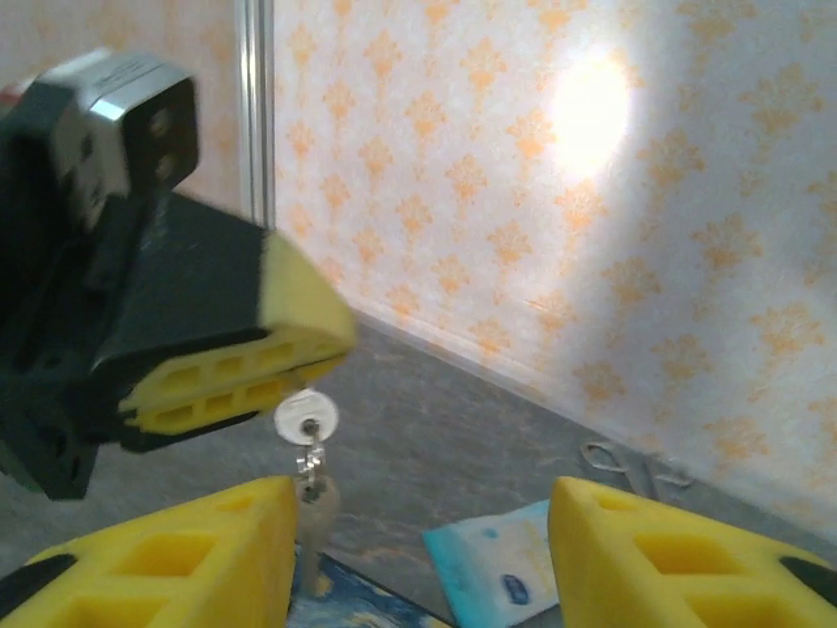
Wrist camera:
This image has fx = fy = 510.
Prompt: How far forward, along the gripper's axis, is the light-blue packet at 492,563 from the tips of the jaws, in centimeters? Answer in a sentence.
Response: Along the gripper's pointing direction, the light-blue packet at 492,563 lies ahead of the fingertips by 19.2 centimeters.

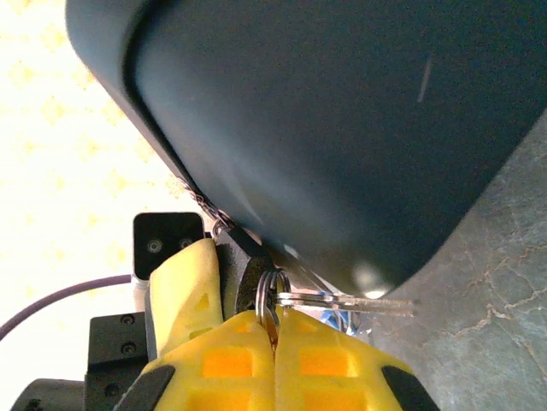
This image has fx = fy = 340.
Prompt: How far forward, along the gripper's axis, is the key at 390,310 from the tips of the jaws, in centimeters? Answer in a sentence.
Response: Along the gripper's pointing direction, the key at 390,310 lies ahead of the fingertips by 14.2 centimeters.

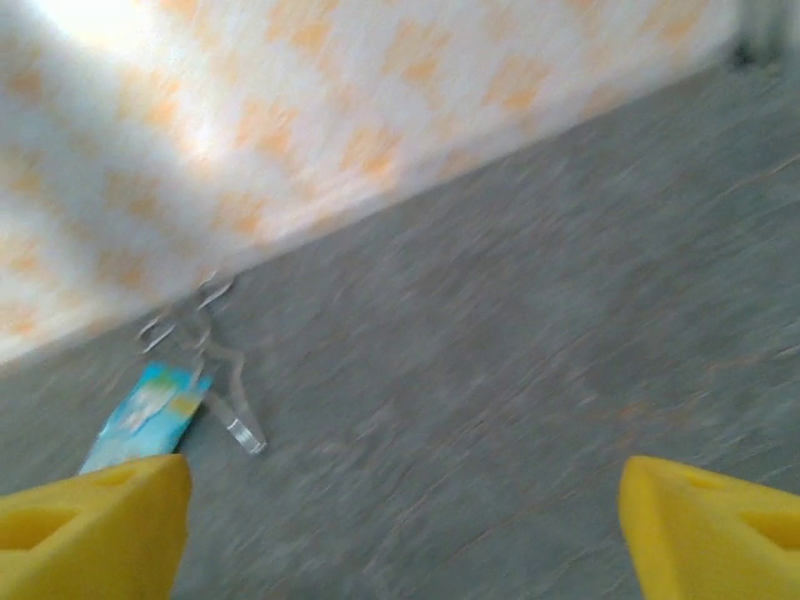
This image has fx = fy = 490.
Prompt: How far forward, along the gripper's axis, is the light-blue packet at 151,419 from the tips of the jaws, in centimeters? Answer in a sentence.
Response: Along the gripper's pointing direction, the light-blue packet at 151,419 lies ahead of the fingertips by 21.4 centimeters.

